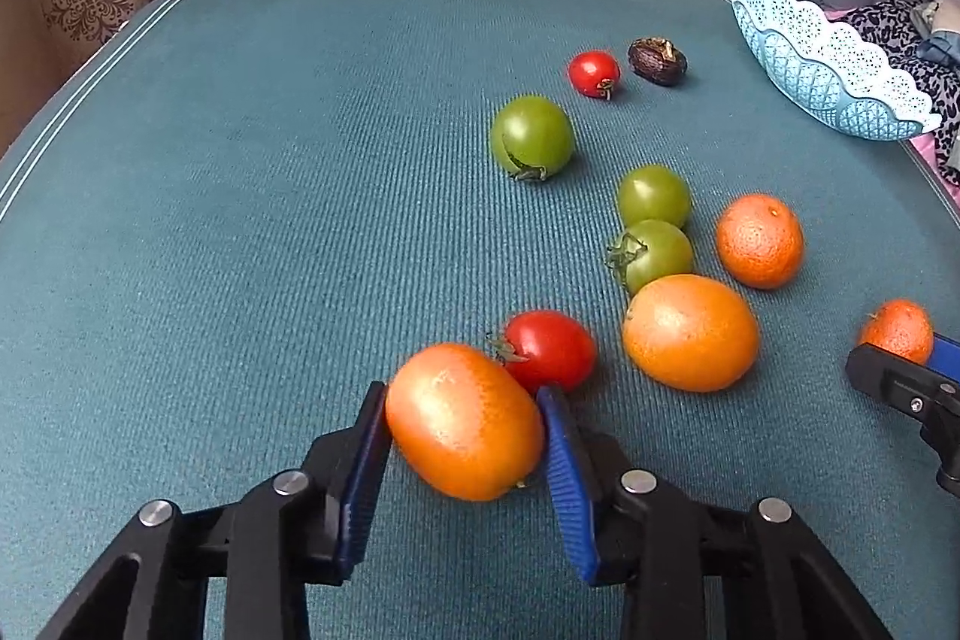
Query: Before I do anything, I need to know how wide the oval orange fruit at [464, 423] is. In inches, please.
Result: 1.5in.
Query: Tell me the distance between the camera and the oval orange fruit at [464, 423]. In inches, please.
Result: 3.8in.
